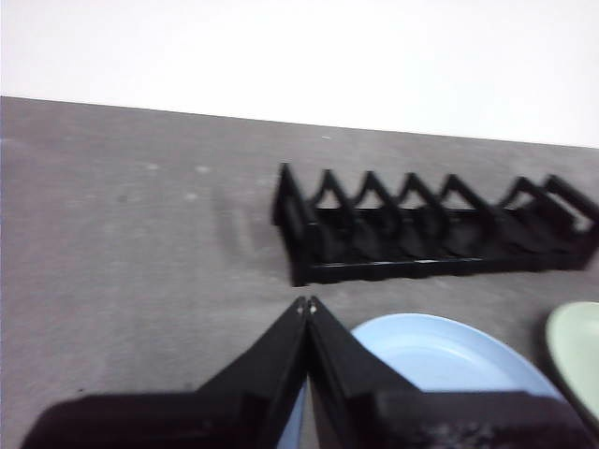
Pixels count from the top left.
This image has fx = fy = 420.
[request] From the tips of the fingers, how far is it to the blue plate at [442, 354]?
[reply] That's about 11.4 inches.
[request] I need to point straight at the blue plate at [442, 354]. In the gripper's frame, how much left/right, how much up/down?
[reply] In the tool frame, pointing the fingers straight at the blue plate at [442, 354] calls for a shift of 4.8 inches to the right and 6.7 inches down.
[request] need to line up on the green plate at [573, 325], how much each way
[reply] 10.8 inches to the right and 7.0 inches down, then it's aligned.
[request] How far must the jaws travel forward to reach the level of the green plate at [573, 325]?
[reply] About 10.3 inches along the axis.
